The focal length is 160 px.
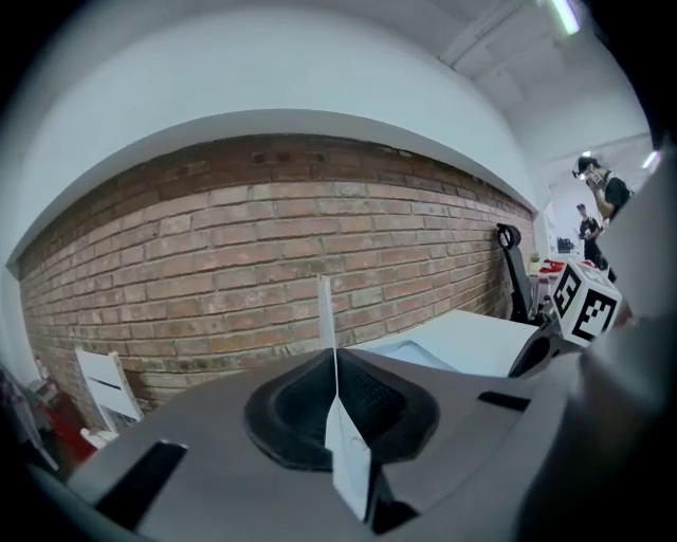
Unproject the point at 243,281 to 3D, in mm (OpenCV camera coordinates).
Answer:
(-246, 26, 394)

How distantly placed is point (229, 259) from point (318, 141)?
47.1cm

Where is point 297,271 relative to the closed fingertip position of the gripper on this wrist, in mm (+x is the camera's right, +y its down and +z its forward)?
(-113, -53, 327)

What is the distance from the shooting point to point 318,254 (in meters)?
0.45

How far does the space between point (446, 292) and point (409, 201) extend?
0.42 metres

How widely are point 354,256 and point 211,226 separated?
1.400 ft

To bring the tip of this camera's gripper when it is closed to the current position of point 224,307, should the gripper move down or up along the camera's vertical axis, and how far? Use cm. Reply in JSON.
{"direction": "down", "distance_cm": 4.5}

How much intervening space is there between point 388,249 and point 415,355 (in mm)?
343

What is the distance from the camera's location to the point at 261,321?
16.07 inches

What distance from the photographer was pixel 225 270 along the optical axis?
38.0 centimetres

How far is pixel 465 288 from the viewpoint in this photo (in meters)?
0.67

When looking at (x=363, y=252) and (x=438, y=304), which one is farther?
(x=438, y=304)

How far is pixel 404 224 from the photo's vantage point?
54.2cm

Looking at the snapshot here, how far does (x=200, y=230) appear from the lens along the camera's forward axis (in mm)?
357

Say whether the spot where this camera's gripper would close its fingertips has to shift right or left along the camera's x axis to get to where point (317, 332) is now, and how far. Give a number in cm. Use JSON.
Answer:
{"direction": "left", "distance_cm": 6.0}

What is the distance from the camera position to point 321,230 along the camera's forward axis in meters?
0.46

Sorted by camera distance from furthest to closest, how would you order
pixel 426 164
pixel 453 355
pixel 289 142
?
pixel 426 164
pixel 289 142
pixel 453 355

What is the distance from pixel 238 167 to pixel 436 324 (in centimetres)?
87.1

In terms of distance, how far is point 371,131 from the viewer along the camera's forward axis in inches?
15.74

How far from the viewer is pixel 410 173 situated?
0.56 metres

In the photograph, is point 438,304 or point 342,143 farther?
point 438,304

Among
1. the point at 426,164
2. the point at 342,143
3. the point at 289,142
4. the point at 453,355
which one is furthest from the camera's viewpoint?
the point at 426,164

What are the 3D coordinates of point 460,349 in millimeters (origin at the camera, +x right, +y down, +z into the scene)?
(366, 229, 368)

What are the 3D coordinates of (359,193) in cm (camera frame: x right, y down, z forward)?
(7.8, -25.8, 49.0)

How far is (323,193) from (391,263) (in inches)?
12.56

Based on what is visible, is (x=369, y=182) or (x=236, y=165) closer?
(x=236, y=165)

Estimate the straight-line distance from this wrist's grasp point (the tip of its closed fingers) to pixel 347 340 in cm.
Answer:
40.7
